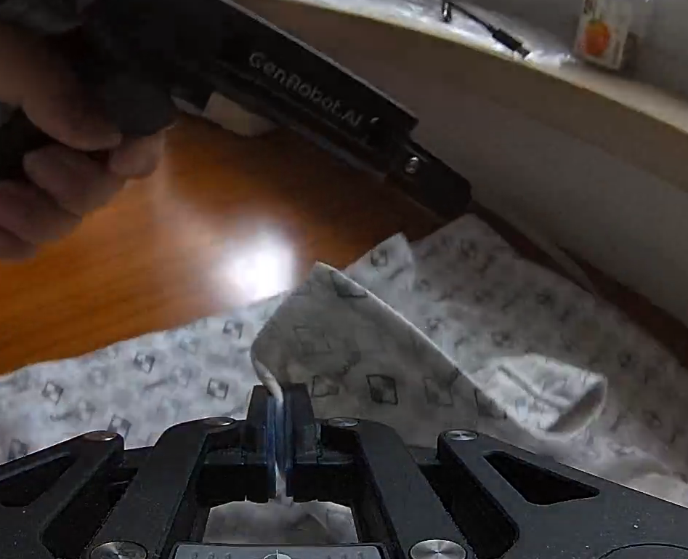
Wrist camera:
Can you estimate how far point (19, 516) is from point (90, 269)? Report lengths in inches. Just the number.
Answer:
9
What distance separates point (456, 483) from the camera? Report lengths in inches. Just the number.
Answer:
3
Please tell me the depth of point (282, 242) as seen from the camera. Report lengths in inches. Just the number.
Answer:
12
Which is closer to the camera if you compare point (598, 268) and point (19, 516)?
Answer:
point (19, 516)
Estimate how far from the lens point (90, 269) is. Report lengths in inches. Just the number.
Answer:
11
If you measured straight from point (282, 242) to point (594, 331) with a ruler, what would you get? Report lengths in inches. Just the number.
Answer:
7
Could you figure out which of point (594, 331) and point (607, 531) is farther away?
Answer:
point (594, 331)
